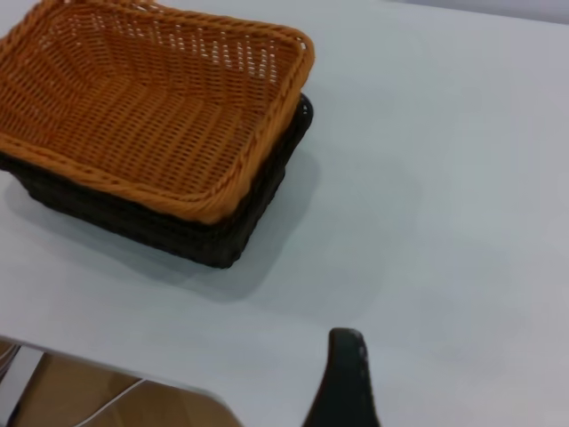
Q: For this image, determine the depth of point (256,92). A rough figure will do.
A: 0.56 m
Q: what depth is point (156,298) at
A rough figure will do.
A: 0.52 m
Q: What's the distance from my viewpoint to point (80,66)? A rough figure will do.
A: 0.60 m
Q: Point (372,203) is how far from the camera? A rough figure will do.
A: 0.56 m
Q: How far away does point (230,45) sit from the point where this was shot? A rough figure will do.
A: 0.53 m
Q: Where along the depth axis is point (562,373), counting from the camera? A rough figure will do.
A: 0.46 m
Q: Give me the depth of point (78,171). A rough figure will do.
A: 0.45 m
